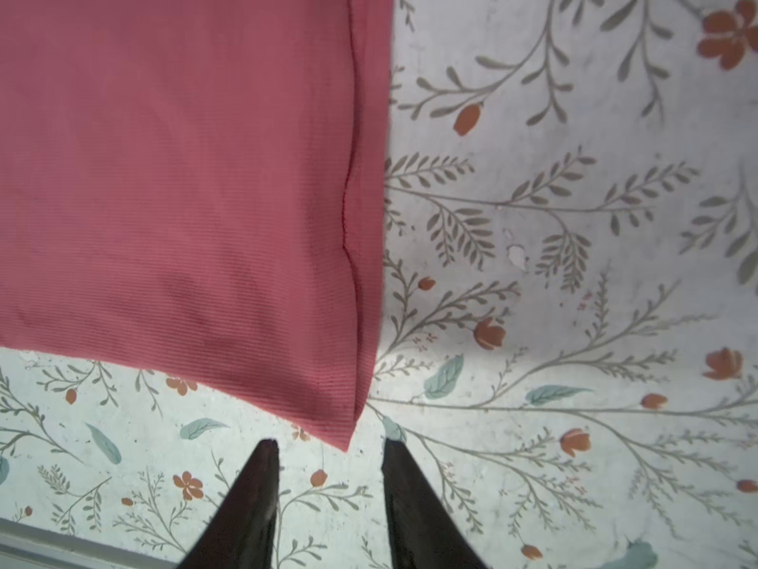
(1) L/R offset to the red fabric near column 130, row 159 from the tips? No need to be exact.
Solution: Should be 0.09 m left.
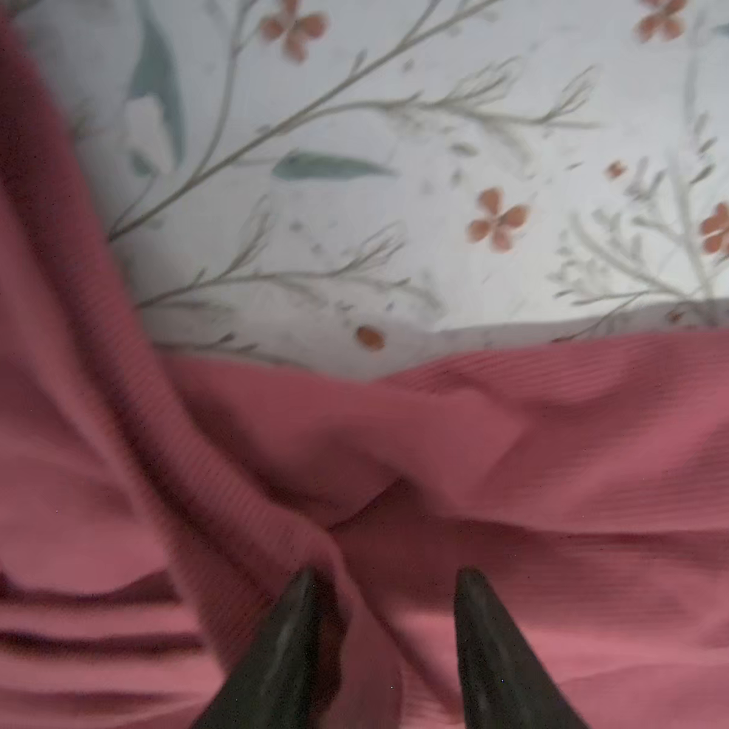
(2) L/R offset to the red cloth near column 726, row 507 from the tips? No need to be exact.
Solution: Should be 0.08 m right.
